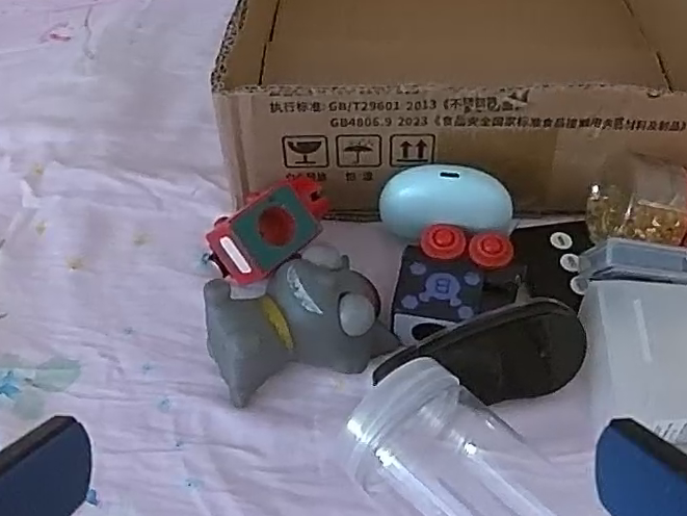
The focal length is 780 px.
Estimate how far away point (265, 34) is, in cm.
44.6
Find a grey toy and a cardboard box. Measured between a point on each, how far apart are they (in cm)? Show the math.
Grey toy: at (315, 310), depth ≈ 29.7 cm
Cardboard box: at (518, 37), depth ≈ 47.0 cm
Gap across the image ≈ 19.6 cm
Depth gap = 47.0 - 29.7 = 17.3 cm
Distance = sqrt(gap across the image^2 + depth gap^2) = sqrt(19.6^2 + 17.3^2) = 26.1 cm
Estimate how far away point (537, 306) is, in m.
0.300
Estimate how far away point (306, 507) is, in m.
0.280
